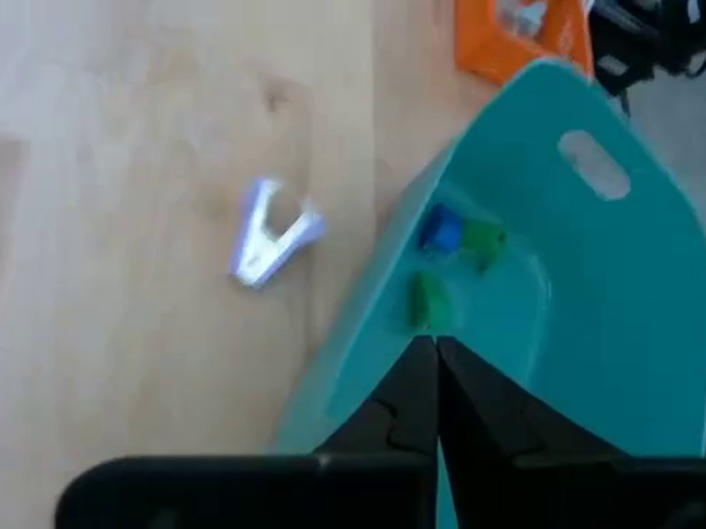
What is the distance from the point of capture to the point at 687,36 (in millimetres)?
545

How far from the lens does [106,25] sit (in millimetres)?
261

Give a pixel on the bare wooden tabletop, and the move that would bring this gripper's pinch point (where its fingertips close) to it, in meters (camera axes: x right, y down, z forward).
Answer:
[106,177], offset (-0.139, -0.063, 0.134)

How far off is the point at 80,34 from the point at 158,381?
0.18 meters

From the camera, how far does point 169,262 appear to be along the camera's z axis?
0.810 ft

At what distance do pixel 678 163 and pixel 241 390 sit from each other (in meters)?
2.78

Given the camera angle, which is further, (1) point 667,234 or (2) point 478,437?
(1) point 667,234

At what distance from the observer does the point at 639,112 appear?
226.9 cm

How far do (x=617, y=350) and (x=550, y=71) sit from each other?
18.7cm

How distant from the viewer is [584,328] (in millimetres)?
334

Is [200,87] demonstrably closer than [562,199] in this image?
Yes

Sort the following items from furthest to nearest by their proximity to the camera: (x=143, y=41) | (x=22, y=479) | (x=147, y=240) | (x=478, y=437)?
(x=143, y=41)
(x=147, y=240)
(x=22, y=479)
(x=478, y=437)

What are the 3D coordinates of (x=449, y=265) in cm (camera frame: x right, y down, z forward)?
(6.8, 0.1, 33.1)

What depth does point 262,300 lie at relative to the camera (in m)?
0.26

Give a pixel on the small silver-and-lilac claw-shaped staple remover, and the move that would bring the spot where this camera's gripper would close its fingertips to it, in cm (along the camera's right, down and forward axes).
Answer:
(269, 238), offset (-6.2, -3.4, 15.3)

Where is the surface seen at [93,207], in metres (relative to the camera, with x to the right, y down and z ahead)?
(-0.124, -0.027, 0.236)

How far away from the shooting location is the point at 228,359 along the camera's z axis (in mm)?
248

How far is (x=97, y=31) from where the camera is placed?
25.8 centimetres

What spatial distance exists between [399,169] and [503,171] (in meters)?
0.07
